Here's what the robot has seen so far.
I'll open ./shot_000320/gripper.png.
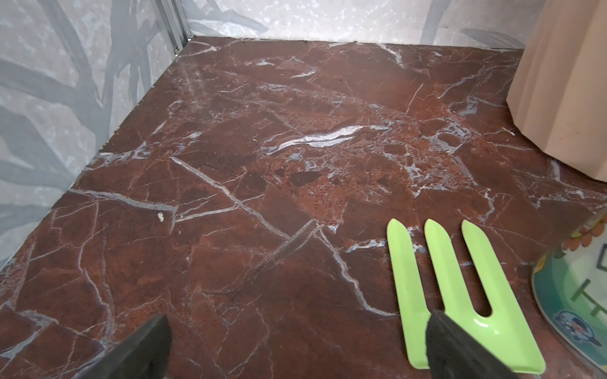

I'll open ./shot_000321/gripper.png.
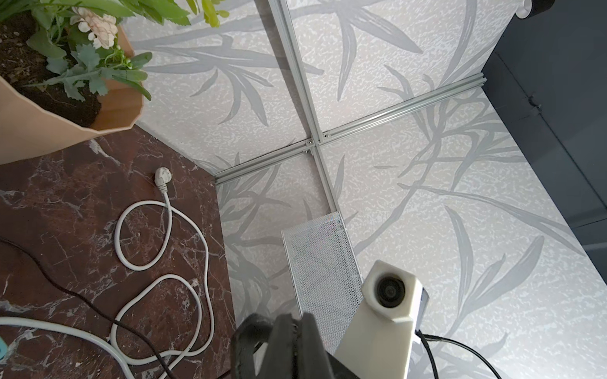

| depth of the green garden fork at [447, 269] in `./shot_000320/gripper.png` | 17.4cm. |
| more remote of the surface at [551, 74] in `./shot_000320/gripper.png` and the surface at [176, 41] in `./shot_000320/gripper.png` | The surface at [176, 41] in `./shot_000320/gripper.png`. |
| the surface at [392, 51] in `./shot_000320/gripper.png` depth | 34.2cm. |
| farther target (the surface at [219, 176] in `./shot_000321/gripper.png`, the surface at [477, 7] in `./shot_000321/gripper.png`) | The surface at [219, 176] in `./shot_000321/gripper.png`. |
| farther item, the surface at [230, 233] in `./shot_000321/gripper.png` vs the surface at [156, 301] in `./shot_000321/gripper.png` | The surface at [230, 233] in `./shot_000321/gripper.png`. |
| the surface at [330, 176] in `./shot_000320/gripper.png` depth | 22.7cm. |
